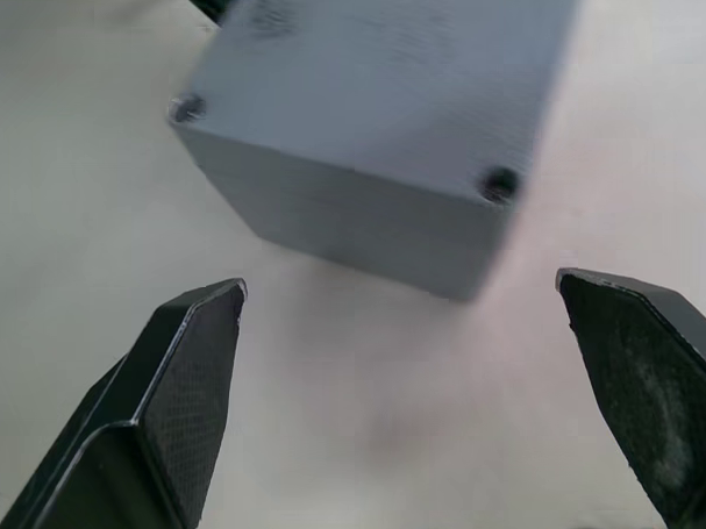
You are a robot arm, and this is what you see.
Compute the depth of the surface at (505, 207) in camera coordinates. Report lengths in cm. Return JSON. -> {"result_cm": 8.7}
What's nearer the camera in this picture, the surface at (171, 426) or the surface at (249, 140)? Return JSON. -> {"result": "surface at (171, 426)"}
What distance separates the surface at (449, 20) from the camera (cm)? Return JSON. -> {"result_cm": 10.2}
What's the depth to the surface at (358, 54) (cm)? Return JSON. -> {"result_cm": 10.2}
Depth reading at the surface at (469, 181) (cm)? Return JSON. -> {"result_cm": 8.8}
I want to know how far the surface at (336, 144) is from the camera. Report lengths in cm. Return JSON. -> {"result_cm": 9.5}
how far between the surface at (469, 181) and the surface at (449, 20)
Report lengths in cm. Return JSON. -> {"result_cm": 4.2}
